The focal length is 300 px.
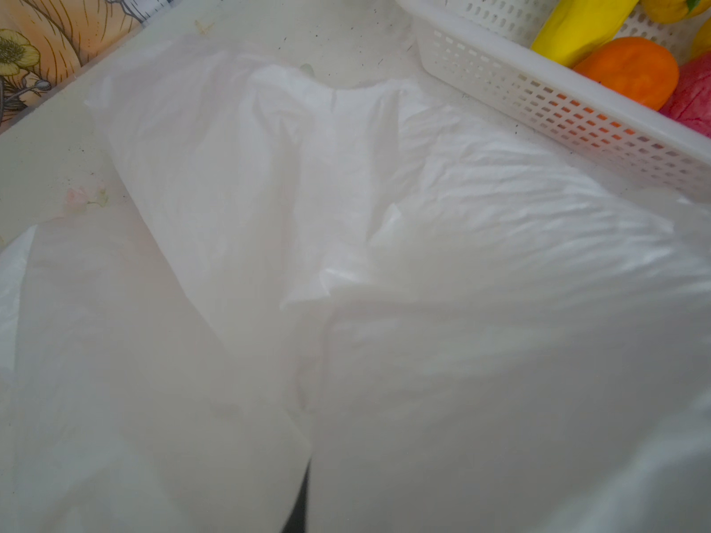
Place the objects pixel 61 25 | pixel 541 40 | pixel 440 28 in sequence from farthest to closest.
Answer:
pixel 61 25 > pixel 541 40 > pixel 440 28

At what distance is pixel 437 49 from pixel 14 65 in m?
0.478

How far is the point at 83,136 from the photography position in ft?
1.101

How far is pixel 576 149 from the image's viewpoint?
0.959 feet

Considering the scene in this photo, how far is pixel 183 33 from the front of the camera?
0.338 meters

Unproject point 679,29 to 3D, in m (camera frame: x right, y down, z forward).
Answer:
(0.313, -0.215, 0.299)

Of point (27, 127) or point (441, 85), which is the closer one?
point (441, 85)

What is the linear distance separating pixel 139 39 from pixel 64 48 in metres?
0.093

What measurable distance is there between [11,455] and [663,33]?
30.99 inches

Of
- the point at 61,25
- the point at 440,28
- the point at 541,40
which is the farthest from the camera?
the point at 61,25

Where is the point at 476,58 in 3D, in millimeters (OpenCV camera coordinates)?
(97, -159, 243)

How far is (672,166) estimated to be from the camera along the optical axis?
239 mm

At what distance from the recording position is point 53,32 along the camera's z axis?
320mm

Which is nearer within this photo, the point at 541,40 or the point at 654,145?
the point at 654,145

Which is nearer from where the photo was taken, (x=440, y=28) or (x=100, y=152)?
(x=440, y=28)

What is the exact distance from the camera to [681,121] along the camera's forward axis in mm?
253

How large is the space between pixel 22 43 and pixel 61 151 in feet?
0.372

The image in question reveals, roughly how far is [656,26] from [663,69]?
129 mm

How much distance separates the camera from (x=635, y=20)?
306 mm

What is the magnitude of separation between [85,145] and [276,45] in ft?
0.823

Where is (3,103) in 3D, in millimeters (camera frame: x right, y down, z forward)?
(-443, -192, 346)

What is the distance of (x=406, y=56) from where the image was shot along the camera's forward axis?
12.31 inches

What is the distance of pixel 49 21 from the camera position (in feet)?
1.019
